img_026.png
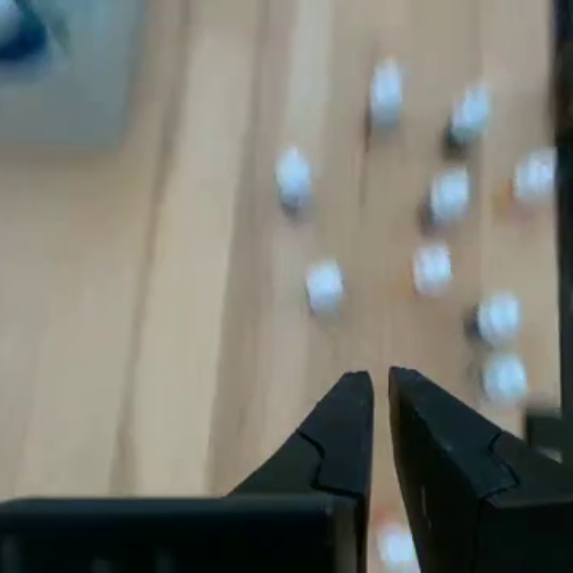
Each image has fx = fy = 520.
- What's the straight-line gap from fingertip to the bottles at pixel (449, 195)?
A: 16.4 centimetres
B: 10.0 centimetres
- A
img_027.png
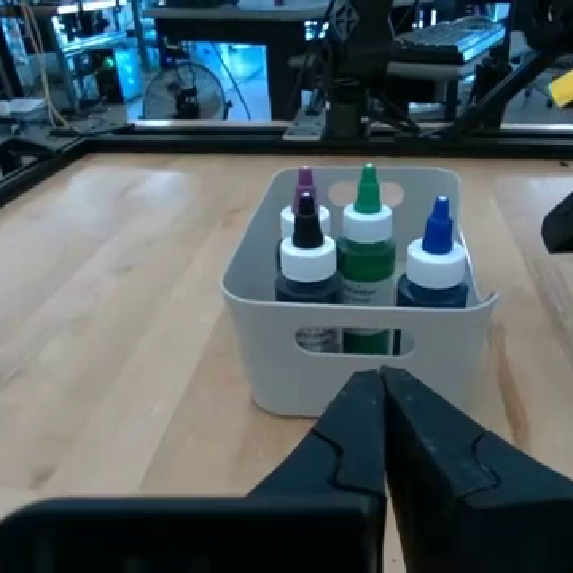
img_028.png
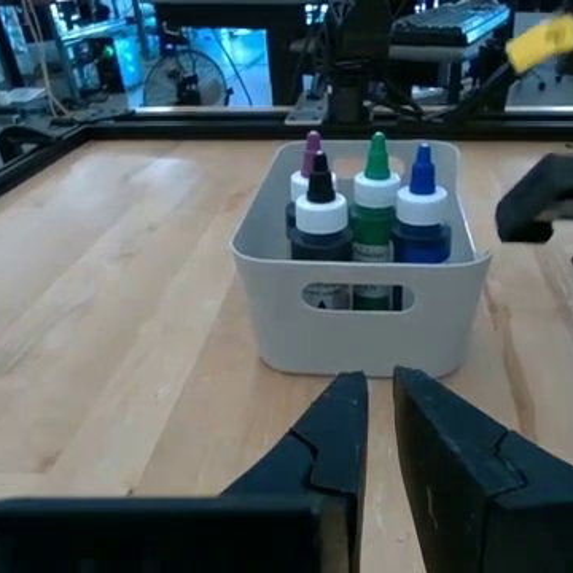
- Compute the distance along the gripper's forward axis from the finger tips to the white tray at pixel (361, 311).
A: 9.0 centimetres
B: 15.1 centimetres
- B
